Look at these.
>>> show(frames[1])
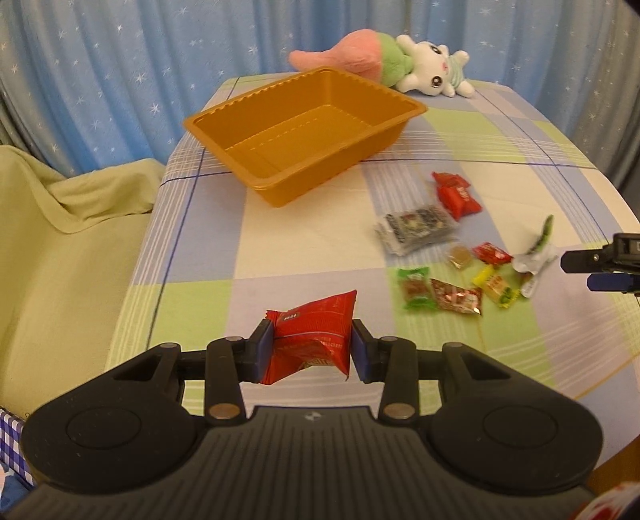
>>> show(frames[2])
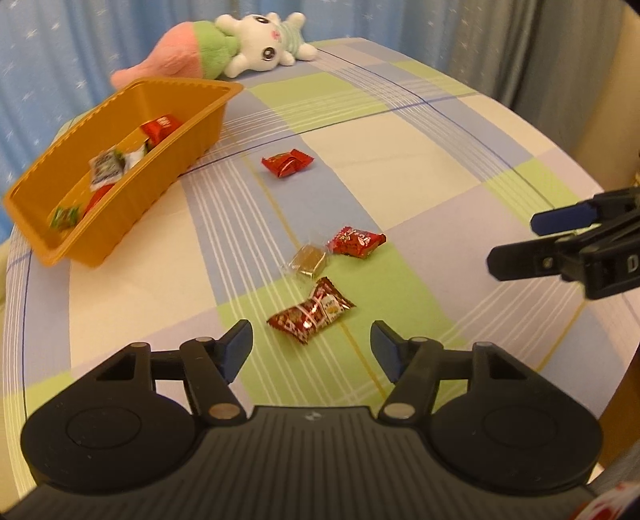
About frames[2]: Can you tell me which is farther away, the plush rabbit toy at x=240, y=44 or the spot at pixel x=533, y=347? The plush rabbit toy at x=240, y=44.
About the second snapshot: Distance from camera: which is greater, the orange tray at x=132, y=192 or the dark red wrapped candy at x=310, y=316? The orange tray.
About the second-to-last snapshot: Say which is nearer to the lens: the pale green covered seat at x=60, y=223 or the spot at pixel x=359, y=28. The spot at pixel x=359, y=28.
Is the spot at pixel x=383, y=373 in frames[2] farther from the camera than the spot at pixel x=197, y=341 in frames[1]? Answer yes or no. No.
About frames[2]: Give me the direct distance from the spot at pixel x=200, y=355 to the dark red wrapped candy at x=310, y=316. 113 mm.
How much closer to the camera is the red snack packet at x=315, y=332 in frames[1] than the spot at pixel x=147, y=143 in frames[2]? 169 mm.
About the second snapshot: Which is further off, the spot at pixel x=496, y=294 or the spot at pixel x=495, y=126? The spot at pixel x=495, y=126.
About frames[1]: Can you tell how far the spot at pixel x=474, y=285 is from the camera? 259 mm.
